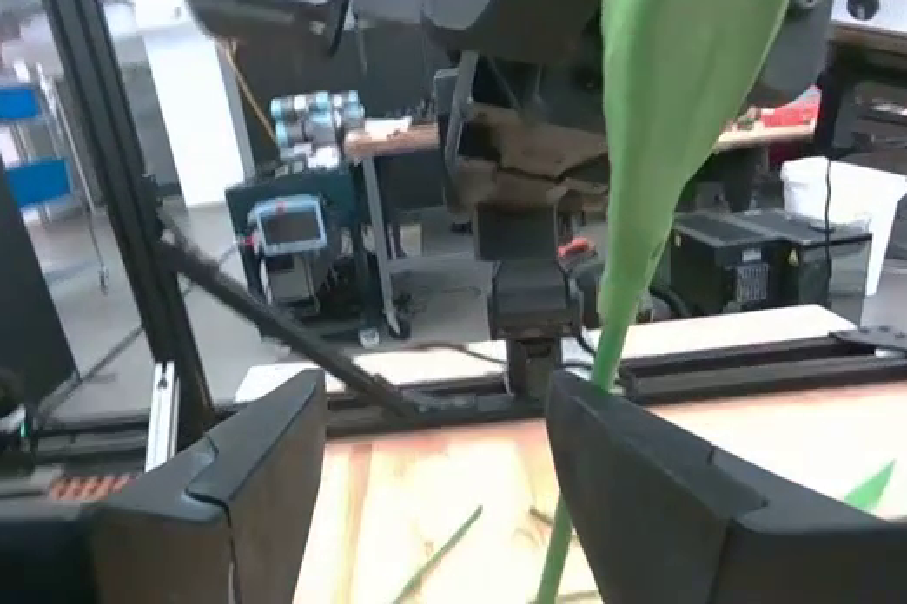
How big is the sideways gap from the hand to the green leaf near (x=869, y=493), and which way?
right: 323 millimeters

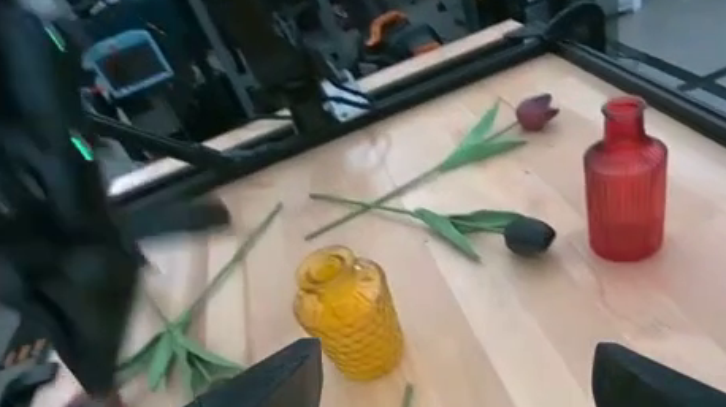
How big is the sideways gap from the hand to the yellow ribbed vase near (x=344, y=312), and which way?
left: 59 millimeters

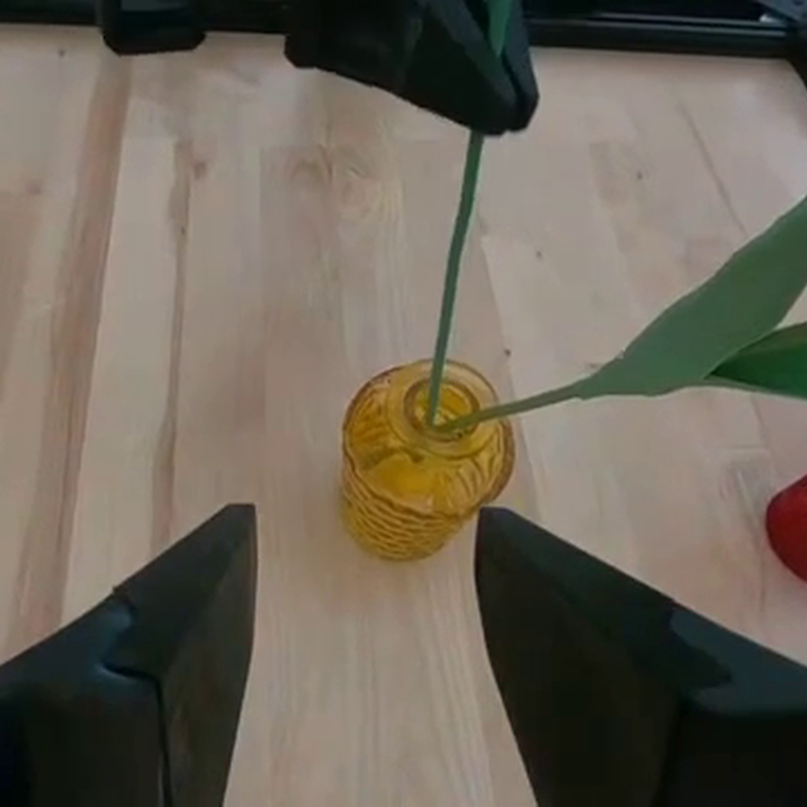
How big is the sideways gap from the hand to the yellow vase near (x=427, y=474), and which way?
right: 35 millimeters

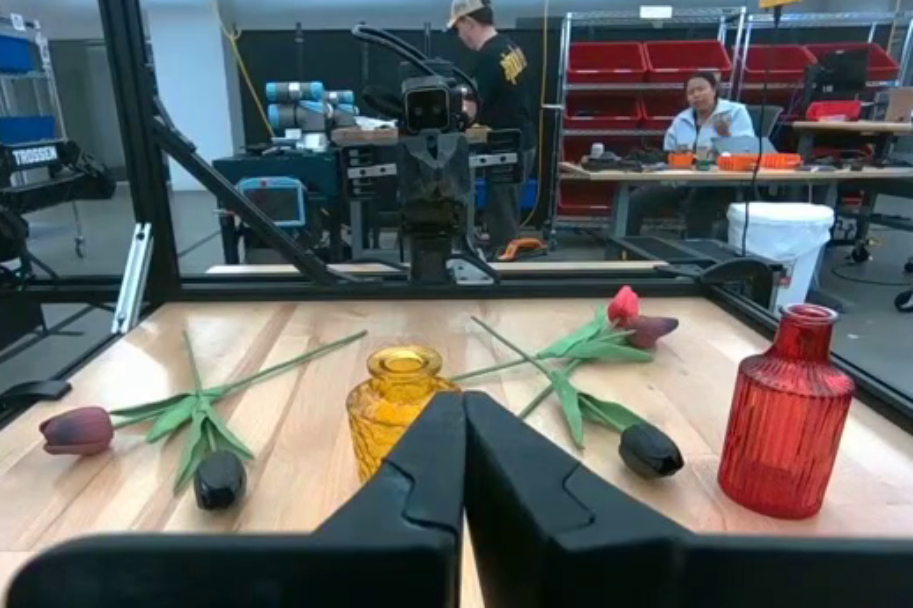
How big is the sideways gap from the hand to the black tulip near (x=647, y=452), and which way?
right: 145 millimeters

